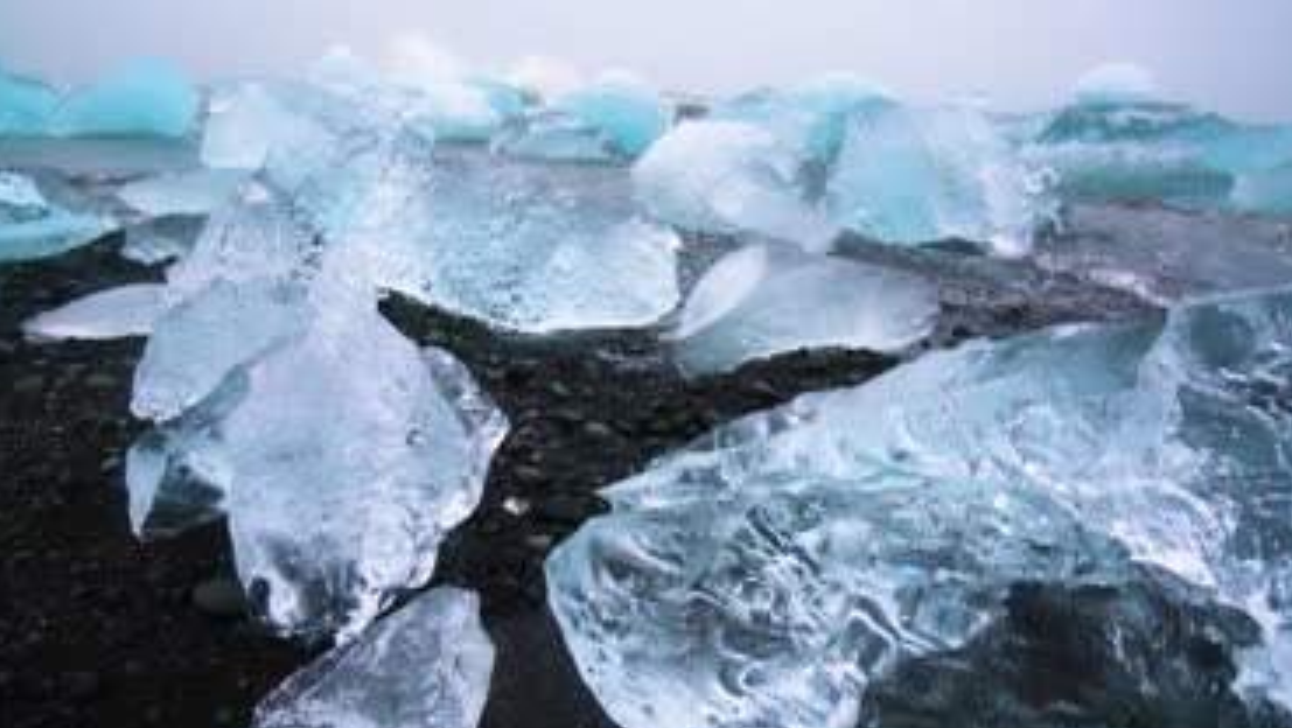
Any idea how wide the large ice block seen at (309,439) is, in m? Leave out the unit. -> 0.441
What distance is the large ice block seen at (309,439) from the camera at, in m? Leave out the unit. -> 1.209
